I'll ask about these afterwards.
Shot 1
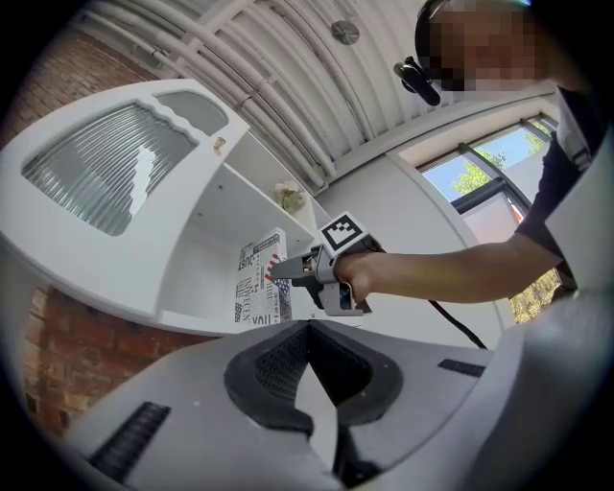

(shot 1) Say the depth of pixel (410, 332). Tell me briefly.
Pixel (410, 332) appears at a camera distance of 28.5 inches.
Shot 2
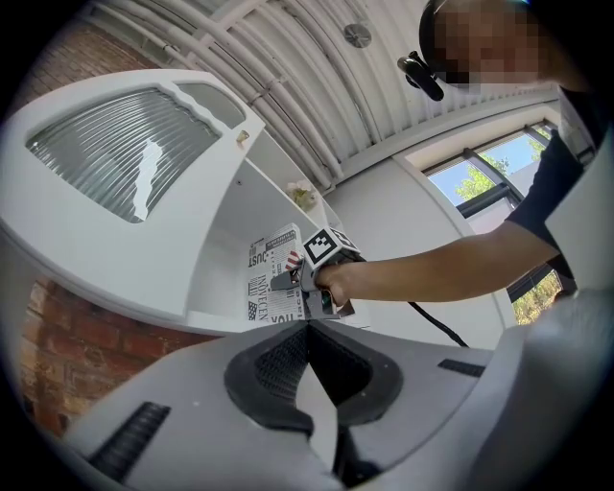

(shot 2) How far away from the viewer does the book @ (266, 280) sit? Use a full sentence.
Along the camera's viewing axis, the book @ (266, 280) is 14.5 inches out.
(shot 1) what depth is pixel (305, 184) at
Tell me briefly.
Pixel (305, 184) appears at a camera distance of 59.9 inches.
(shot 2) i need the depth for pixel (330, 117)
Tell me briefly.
The distance between the lens and pixel (330, 117) is 51.0 inches.
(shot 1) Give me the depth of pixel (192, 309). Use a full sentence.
From the look of it, pixel (192, 309) is 11.6 inches from the camera.
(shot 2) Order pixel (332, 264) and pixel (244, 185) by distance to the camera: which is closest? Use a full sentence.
Comparing pixel (332, 264) and pixel (244, 185), the smaller distance from the camera belongs to pixel (332, 264).
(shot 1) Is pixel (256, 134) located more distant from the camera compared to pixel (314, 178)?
no
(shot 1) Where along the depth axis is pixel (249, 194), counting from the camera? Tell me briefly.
From the lens, pixel (249, 194) is about 14.6 inches away.
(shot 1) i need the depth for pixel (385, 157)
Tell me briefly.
The depth of pixel (385, 157) is 56.8 inches.
